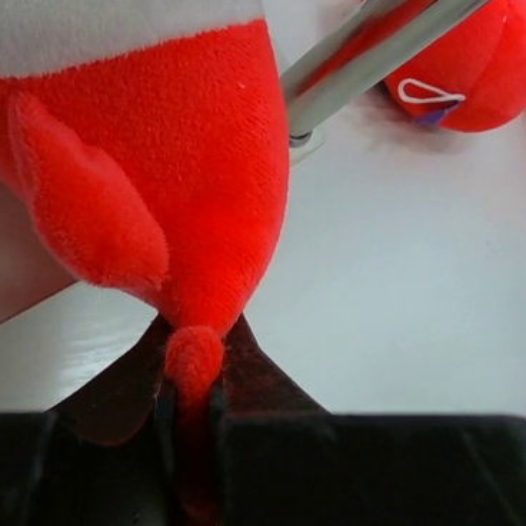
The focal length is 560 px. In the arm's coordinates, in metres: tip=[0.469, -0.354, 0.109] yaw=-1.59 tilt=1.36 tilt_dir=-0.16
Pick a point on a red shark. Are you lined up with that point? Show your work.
Red shark: pixel (125, 87)
Where the gripper would land if it went straight down: (205, 312)
Offset right in the image ≈ -0.040 m
Offset up in the image ≈ 0.034 m
Image right, in the arm's axes = (cos(yaw), sin(yaw)) = (cos(-1.59), sin(-1.59)) = (-0.019, -1.000)
Image up, in the arm's axes = (-sin(yaw), cos(yaw)) = (1.000, -0.019)
Move = offset right × image right + offset up × image up = -0.040 × (-0.019, -1.000) + 0.034 × (1.000, -0.019) = (0.035, 0.039) m
Goal = tip + move = (0.469, -0.354) + (0.035, 0.039) = (0.504, -0.315) m
Distance to move = √(0.035² + 0.039²) = 0.052 m
Lined up (within 0.02 m)? 0.052 ≥ 0.02, so no
